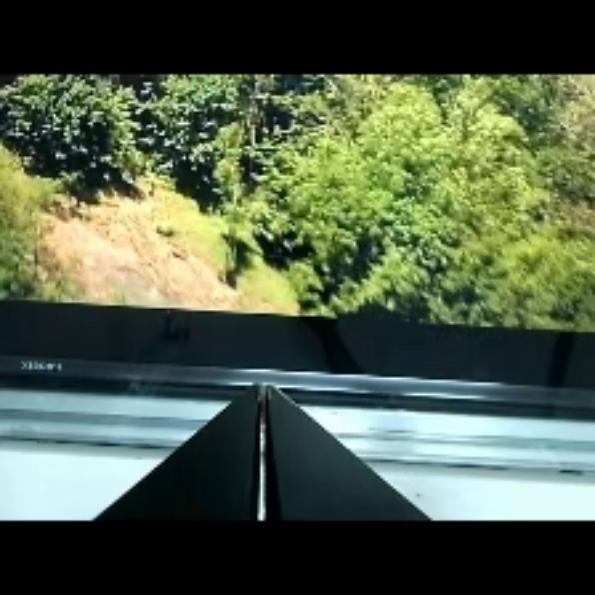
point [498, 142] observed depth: 352 millimetres
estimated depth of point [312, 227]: 376 millimetres
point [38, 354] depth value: 450 millimetres
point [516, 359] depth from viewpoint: 429 millimetres
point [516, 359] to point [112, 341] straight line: 288 millimetres
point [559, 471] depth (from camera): 447 millimetres
